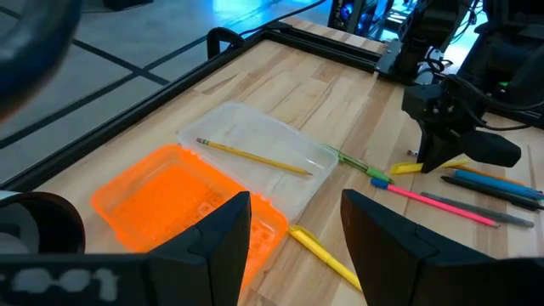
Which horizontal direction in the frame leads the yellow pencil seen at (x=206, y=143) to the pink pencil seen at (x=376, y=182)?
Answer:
Right.
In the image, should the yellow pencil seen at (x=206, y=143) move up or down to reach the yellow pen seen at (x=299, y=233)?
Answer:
Down.
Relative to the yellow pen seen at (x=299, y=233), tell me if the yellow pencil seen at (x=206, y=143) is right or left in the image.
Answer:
Left.
